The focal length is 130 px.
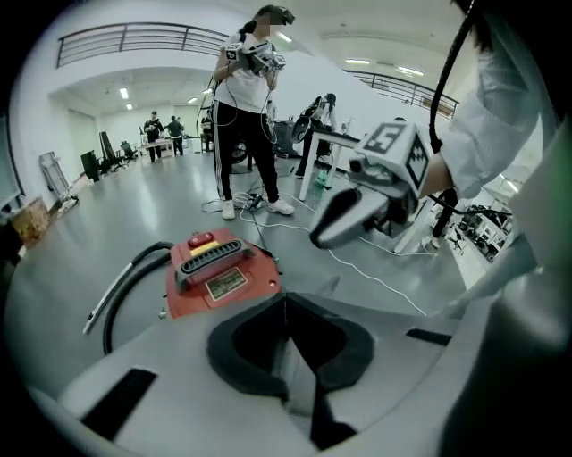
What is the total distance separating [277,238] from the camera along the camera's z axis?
39.11 inches

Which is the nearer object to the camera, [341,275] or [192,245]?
[192,245]

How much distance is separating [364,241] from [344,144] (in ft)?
2.94

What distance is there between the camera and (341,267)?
0.86 meters

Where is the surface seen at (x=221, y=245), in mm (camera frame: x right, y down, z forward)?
(-114, 33, 220)

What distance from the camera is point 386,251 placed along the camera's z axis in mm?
1067

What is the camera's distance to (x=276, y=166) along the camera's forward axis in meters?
2.79

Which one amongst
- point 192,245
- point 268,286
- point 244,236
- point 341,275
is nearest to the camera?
point 268,286

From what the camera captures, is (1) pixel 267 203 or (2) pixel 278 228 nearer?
(2) pixel 278 228

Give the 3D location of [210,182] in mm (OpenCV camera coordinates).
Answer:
(-1043, -611, 1655)

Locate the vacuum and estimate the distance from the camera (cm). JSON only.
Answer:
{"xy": [218, 273], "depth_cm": 20.6}

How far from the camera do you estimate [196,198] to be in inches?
50.06

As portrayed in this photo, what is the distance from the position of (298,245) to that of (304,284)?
12.09 inches

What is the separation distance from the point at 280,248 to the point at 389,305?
0.81m

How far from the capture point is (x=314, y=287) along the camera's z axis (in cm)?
71.4

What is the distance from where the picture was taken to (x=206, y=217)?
3.449ft

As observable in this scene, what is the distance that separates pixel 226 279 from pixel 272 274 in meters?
0.08

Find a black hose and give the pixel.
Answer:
(125, 285)

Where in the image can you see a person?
[251, 116]

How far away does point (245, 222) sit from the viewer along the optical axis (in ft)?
3.55
